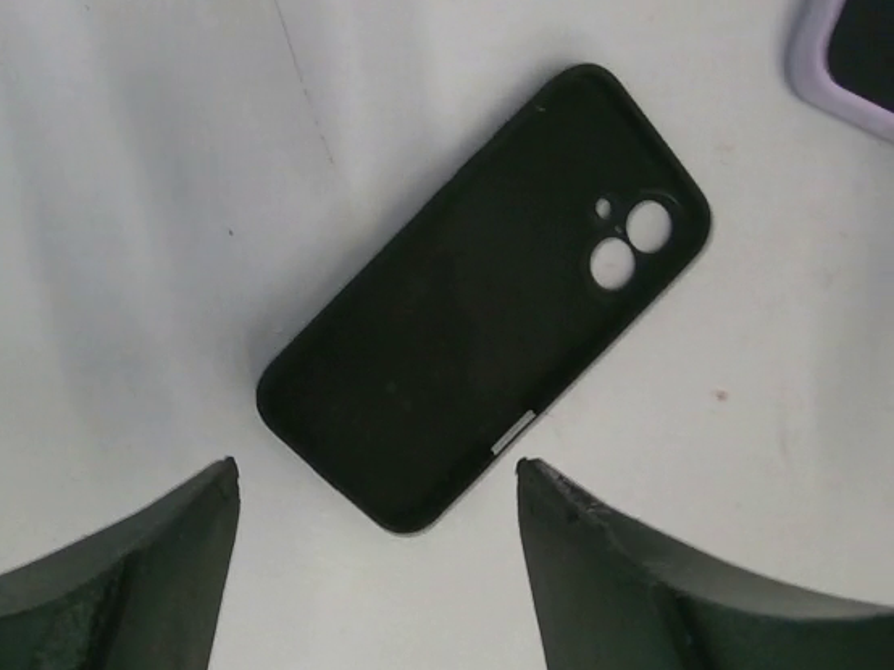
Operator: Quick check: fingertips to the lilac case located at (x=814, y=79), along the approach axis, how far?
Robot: 12.6 centimetres
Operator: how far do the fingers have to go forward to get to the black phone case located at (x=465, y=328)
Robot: 6.5 centimetres
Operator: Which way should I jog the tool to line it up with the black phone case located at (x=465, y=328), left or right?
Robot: Right
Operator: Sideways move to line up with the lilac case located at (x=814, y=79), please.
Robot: Right: 14.3 centimetres
